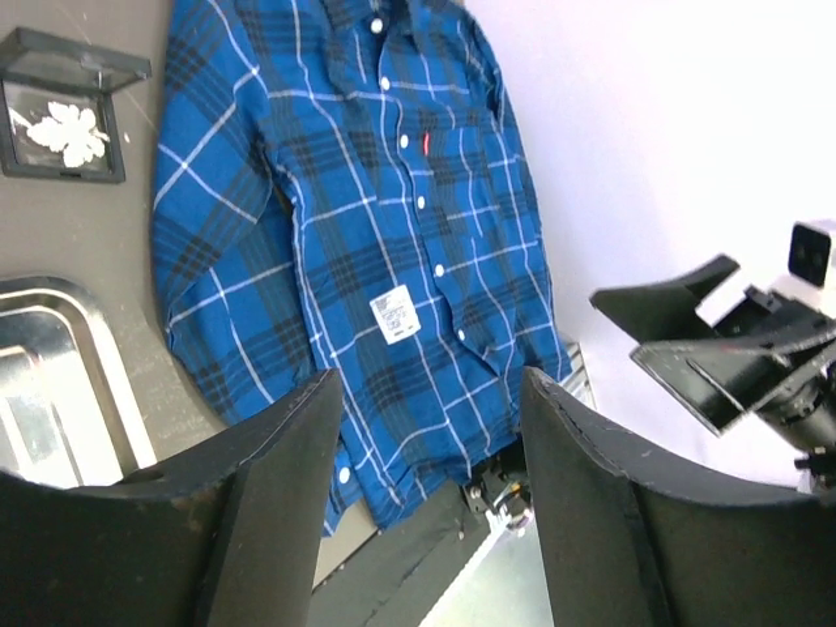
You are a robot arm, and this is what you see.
The side-to-side move that centers the gripper on the tag near (393, 310) is 3.6cm to the left.
The side of the gripper that the shirt near (341, 157) is on is the left.
The along-axis distance from the fingertips to the shirt near (341, 157) works out to 37.3cm.
The forward offset of the tag near (393, 310) from the gripper's fingertips along the gripper's axis is 26.5cm.
